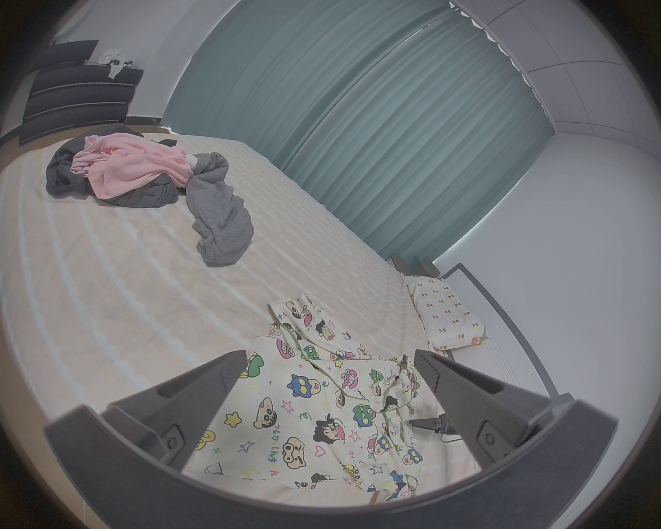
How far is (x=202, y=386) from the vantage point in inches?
2.05

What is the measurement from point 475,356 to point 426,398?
0.610m

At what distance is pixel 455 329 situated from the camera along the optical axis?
2.815 ft

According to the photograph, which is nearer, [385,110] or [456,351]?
[456,351]

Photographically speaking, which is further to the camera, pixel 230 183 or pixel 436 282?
pixel 436 282

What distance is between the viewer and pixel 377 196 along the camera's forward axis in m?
1.460

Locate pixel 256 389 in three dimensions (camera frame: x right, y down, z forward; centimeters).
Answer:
(-11.1, 19.1, 22.7)

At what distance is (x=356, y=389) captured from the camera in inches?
13.54

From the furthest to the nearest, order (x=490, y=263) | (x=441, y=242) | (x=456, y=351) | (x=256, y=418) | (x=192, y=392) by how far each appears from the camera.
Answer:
(x=441, y=242) > (x=490, y=263) > (x=456, y=351) > (x=256, y=418) > (x=192, y=392)

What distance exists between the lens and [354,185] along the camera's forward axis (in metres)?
1.434

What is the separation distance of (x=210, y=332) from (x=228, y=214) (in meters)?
0.273

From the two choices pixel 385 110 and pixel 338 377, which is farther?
pixel 385 110

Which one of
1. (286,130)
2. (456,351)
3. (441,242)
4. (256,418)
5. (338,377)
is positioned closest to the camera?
(256,418)

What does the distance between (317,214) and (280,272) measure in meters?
0.644

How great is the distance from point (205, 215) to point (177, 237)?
0.078 m

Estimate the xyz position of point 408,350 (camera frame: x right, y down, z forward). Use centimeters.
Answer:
(31.7, 34.8, 63.9)

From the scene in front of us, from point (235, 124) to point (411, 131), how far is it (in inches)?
59.72

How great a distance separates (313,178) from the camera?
1.434m

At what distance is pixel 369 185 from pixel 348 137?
0.430m

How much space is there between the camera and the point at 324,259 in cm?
69.5

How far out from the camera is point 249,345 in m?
0.282

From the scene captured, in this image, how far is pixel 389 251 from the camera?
1757mm

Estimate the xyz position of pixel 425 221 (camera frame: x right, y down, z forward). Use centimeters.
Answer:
(90.4, -39.5, 153.3)
